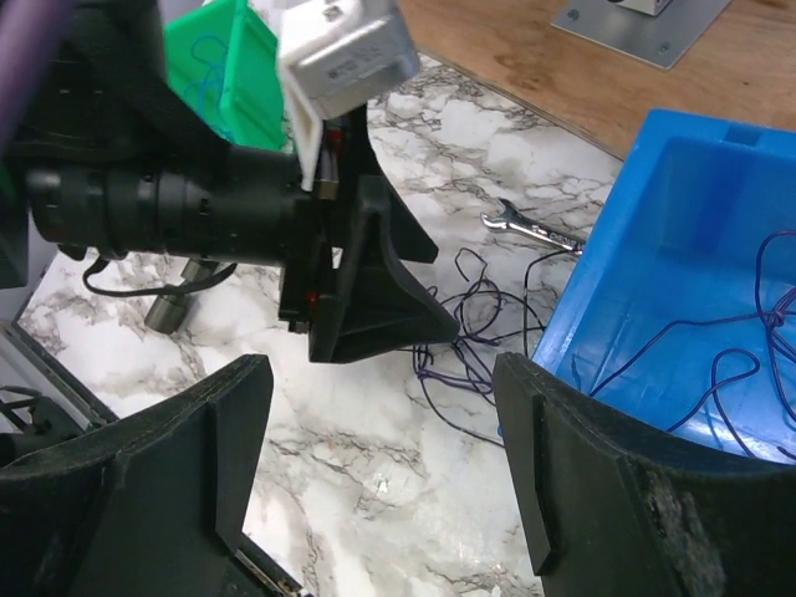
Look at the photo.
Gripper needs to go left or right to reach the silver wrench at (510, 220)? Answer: right
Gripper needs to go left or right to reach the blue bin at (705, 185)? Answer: right
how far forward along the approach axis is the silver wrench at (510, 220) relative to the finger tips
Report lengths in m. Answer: 0.182 m
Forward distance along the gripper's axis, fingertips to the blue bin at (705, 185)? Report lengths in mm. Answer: 95 mm
